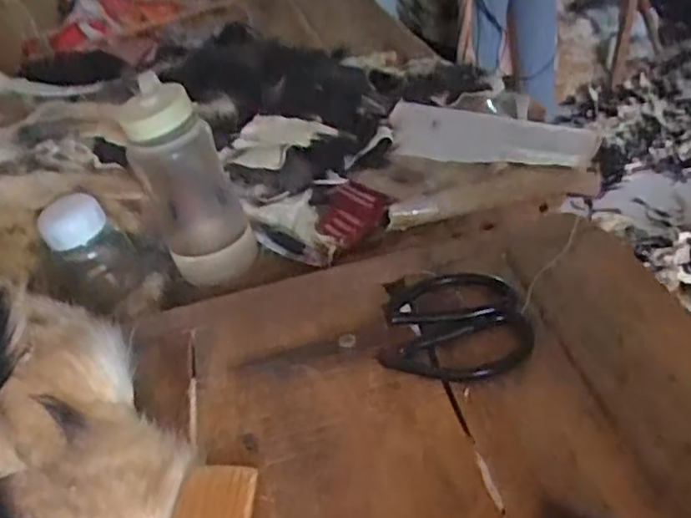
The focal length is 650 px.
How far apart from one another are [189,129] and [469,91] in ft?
1.255

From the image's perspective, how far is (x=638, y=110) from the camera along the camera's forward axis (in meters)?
2.205

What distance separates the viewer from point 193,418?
0.452 m

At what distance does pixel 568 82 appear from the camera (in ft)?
6.932

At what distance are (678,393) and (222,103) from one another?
607 mm

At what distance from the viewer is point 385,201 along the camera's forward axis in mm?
677

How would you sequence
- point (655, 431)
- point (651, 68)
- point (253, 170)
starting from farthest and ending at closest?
point (651, 68)
point (253, 170)
point (655, 431)

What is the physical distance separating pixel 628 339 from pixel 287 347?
9.57 inches

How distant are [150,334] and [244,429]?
141 mm

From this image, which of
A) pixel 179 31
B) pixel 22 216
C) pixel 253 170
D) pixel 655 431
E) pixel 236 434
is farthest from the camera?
pixel 179 31

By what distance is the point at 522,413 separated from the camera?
413mm

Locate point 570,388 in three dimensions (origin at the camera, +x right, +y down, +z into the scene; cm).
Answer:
(14.5, 8.3, 42.0)

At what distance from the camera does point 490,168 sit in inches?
26.90

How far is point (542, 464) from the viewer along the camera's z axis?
0.387 metres

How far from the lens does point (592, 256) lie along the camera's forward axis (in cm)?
51.5

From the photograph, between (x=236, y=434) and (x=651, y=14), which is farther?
(x=651, y=14)

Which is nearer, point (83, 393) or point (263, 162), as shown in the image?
point (83, 393)

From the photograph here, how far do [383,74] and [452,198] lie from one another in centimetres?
33.5

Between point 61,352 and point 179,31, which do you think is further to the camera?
point 179,31

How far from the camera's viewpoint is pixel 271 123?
71.4 centimetres

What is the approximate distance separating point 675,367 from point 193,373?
339mm

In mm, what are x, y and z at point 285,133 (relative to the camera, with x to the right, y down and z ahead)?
(-64, -136, 703)

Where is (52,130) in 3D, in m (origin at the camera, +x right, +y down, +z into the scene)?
(-0.332, -0.145, 0.738)
